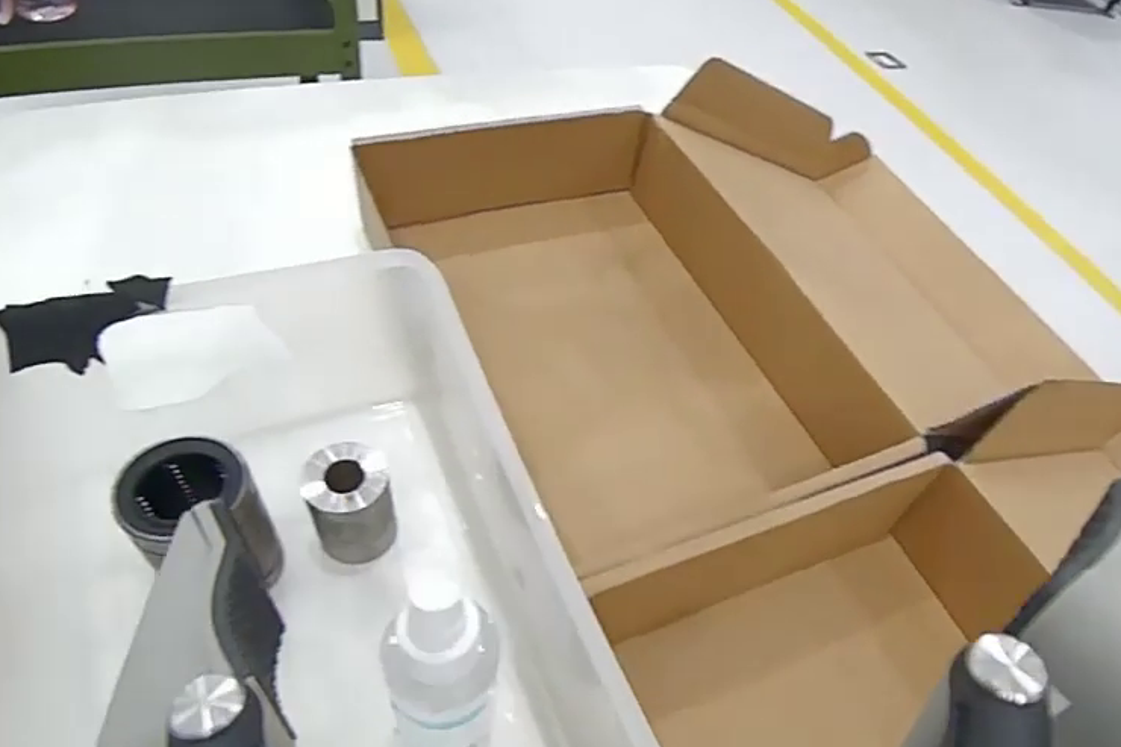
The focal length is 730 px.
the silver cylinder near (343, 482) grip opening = 36 mm
